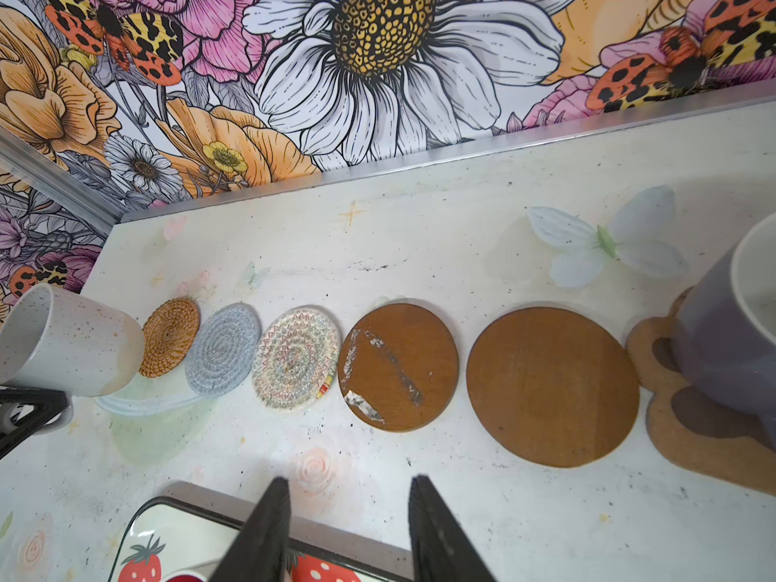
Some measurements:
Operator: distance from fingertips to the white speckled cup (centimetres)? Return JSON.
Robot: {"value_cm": 30.9}
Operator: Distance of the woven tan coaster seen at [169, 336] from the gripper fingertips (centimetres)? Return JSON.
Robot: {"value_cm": 41.7}
